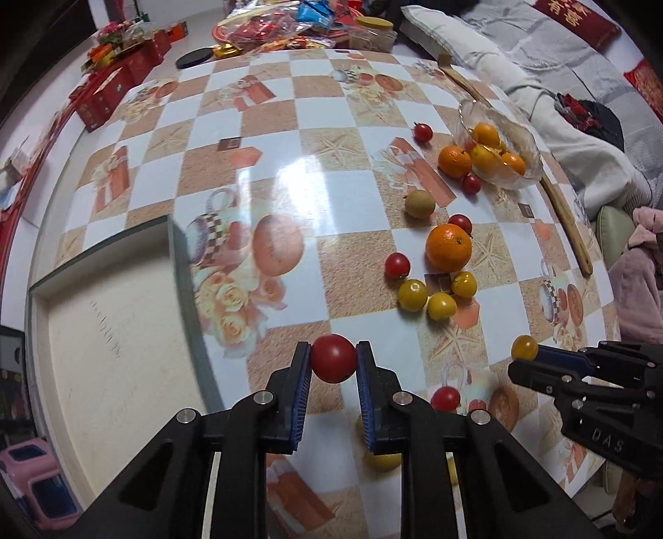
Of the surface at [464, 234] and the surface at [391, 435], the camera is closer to the surface at [391, 435].
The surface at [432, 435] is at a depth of 2.3 inches.
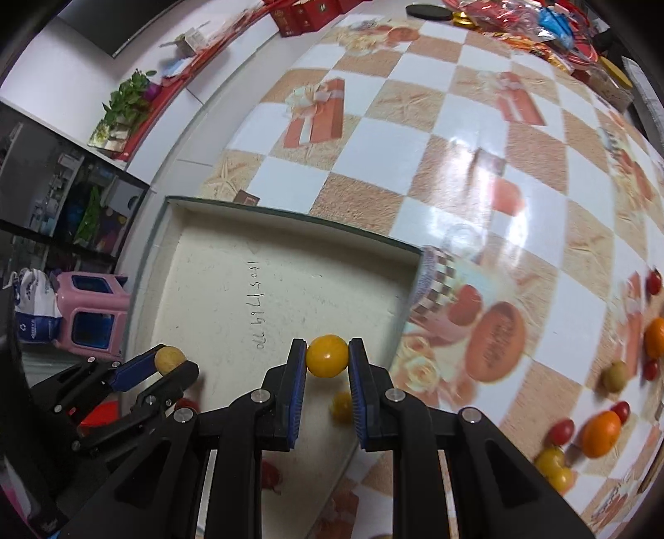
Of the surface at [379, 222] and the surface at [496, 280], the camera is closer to the surface at [496, 280].
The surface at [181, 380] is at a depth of 5.7 inches.
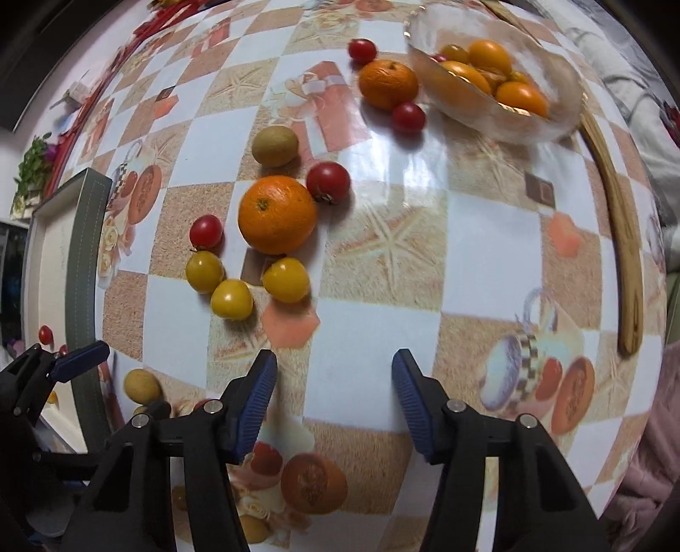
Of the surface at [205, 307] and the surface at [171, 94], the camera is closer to the surface at [205, 307].
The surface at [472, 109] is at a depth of 3.8 inches.
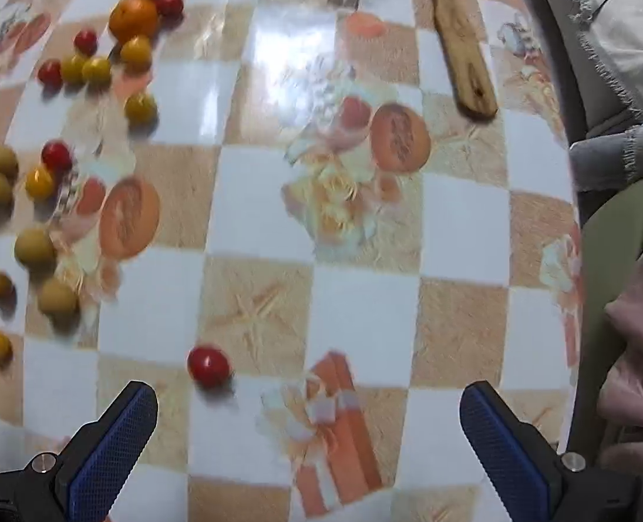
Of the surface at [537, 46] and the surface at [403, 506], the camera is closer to the surface at [403, 506].
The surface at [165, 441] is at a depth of 7.1 inches.
